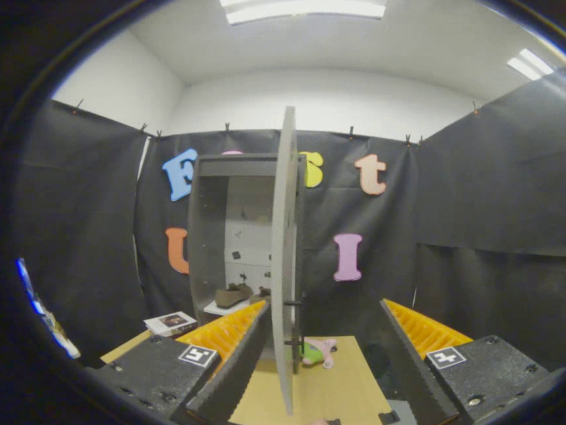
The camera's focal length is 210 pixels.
How far does the small box located at (x=170, y=323) lie from the point of view of this shot (centimetres)? A rough figure will do.
84cm.
Now determine: pixel (x=318, y=263) or the grey shoe cabinet located at (x=206, y=231), which is farther from the camera?
Pixel (x=318, y=263).
Let me know the depth of pixel (x=225, y=143). Report lengths in centimetres. A rough figure will do.
124cm.
